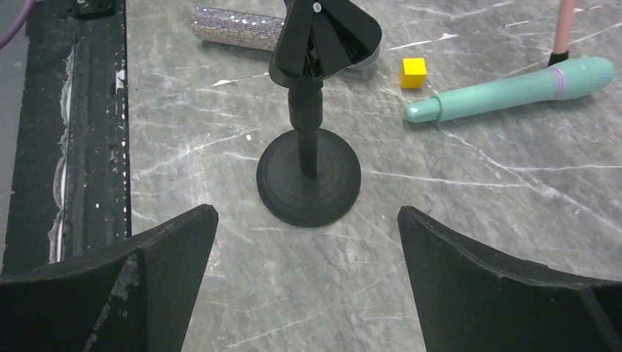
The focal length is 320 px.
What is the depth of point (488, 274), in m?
0.073
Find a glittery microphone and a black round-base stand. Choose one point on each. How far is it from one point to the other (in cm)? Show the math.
Glittery microphone: pixel (227, 27), depth ≈ 38.6 cm
Black round-base stand: pixel (309, 166), depth ≈ 30.9 cm
Difference in the image plane ≈ 20.0 cm
Depth difference = 38.6 - 30.9 = 7.7 cm
Straight-line distance = √(difference in the image plane² + depth difference²) = √(20.0² + 7.7²) = 21.4 cm
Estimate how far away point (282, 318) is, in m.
0.288
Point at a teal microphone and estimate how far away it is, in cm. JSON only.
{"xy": [575, 77], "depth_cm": 34.6}
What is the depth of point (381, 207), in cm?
32.9
